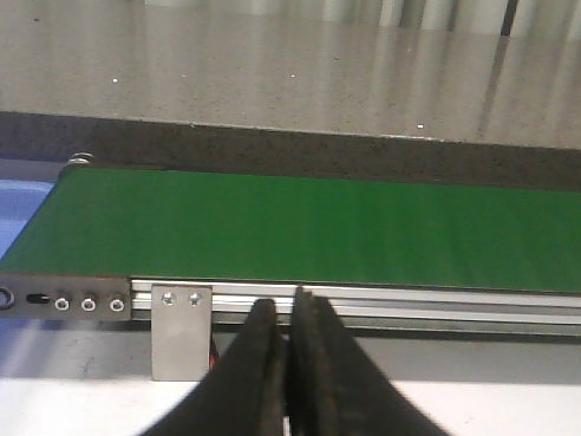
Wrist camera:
- Of point (x=40, y=405) and point (x=190, y=7), which one is farther from the camera? Reply in plain English.
- Point (x=190, y=7), I'd say.
- Give the depth of point (x=442, y=388) relative to the camera. Roughly is fine. Reply in plain English.
- I'd say 37 centimetres.
- Range to point (x=236, y=227)? Roughly is fine. Reply in plain English.
- That's 38 centimetres.
- I want to know how far point (x=457, y=350) is from the camera. Roughly is fine. Reply in plain English.
- About 40 centimetres from the camera.
